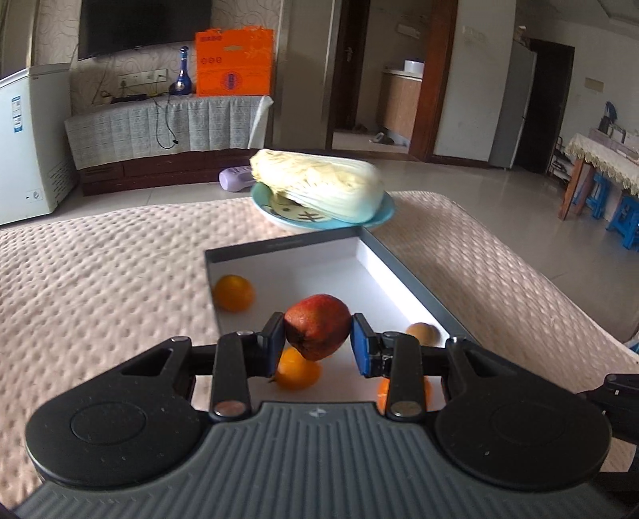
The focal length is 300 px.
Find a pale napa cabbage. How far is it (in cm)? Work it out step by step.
Location: (320, 186)
Edges: (311, 208), (320, 155)
Size in the image = √((320 - 311)² + (208 - 155)²) = 54 px
Physical size ≈ 7.3 cm
Depth = focal length · physical size / size in the image = 300 · 7.3 / 54 = 40.6 cm
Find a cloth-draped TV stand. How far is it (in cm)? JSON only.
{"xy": [213, 126], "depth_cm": 141.5}
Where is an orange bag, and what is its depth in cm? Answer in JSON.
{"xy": [234, 62], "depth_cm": 125.4}
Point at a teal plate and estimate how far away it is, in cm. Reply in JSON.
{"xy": [385, 218], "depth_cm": 37.7}
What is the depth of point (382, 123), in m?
3.162
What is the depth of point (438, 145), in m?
2.392
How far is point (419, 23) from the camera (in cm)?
263.8
